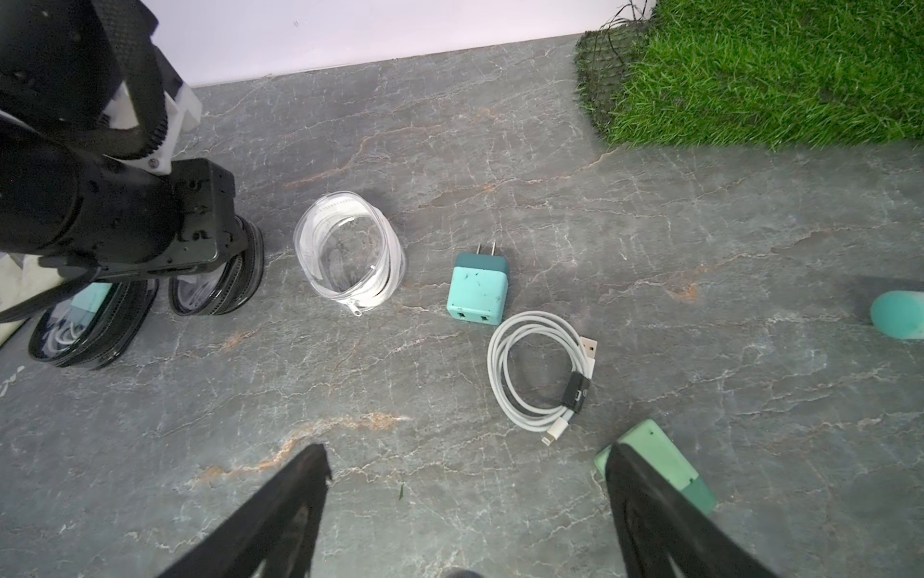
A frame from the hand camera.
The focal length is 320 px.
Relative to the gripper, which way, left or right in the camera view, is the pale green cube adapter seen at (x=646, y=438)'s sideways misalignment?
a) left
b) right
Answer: b
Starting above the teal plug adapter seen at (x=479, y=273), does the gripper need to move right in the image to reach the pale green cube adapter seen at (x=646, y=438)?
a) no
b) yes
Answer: b
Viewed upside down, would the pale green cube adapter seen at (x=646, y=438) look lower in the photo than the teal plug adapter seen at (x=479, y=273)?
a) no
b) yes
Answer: a
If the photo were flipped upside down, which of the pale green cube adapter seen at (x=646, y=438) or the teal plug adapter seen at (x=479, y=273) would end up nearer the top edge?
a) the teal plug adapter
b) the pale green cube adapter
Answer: b
